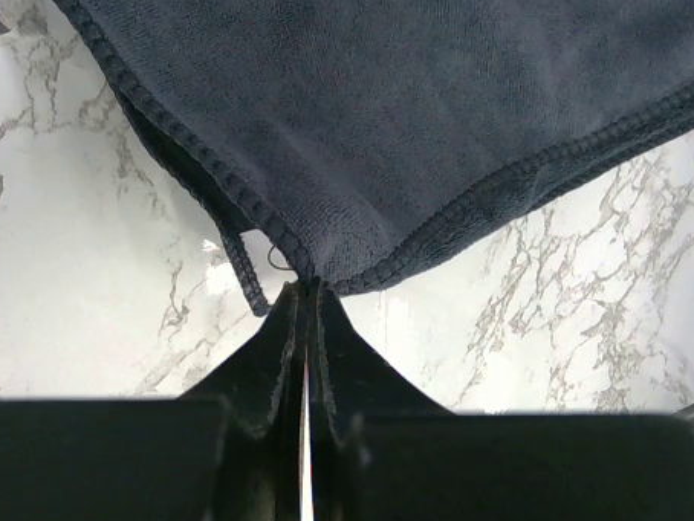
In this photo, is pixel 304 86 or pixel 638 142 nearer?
pixel 304 86

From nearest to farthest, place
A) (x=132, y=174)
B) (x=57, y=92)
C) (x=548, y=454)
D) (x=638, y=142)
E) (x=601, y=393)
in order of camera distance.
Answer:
(x=548, y=454) → (x=57, y=92) → (x=132, y=174) → (x=638, y=142) → (x=601, y=393)

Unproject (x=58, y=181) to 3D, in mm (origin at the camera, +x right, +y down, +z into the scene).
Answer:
(-83, -23, 167)

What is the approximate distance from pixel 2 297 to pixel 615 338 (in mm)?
317

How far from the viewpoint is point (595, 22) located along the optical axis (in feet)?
0.753

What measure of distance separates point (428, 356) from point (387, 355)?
0.080 feet

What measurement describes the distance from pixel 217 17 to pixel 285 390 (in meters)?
0.122

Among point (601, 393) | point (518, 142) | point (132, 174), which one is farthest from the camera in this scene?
point (601, 393)

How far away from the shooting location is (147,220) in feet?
0.609

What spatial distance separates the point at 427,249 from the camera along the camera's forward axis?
22.9 cm

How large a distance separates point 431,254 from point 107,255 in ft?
0.385

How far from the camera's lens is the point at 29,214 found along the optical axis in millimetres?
167

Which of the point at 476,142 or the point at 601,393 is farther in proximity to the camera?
the point at 601,393

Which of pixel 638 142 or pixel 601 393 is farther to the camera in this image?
pixel 601 393

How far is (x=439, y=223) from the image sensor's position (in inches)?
8.99

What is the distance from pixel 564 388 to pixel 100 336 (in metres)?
0.262

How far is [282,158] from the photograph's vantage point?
0.613ft

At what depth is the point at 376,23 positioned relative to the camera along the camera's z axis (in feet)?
0.618

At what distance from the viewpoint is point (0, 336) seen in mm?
179

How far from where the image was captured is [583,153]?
9.75 inches

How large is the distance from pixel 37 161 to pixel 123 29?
0.044 metres

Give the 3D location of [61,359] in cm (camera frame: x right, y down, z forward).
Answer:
(-9.3, 3.2, 19.2)

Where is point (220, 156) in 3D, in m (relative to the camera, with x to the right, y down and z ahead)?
(-0.038, -0.031, 0.175)
